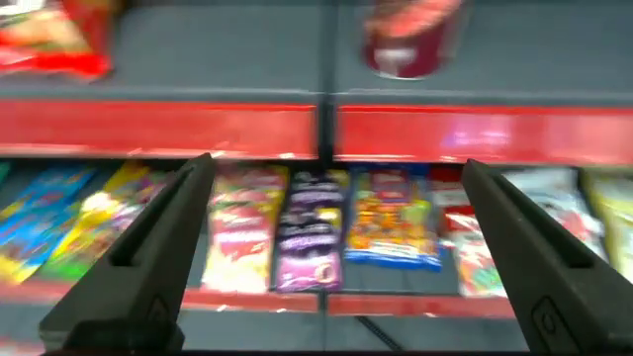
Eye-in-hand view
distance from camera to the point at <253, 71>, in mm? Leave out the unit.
232
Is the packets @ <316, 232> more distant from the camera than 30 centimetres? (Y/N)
Y
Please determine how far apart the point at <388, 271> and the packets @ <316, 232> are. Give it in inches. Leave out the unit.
5.5
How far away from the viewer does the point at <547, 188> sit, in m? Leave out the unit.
0.600
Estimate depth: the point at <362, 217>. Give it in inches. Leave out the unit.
22.7
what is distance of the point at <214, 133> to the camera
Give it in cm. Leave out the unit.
22.4
